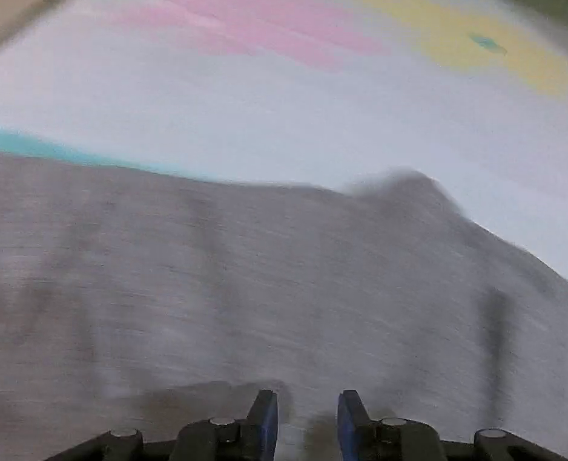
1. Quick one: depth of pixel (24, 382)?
18.3cm.
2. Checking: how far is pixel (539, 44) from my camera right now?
63.7cm.
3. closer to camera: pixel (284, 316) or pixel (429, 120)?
Pixel (284, 316).
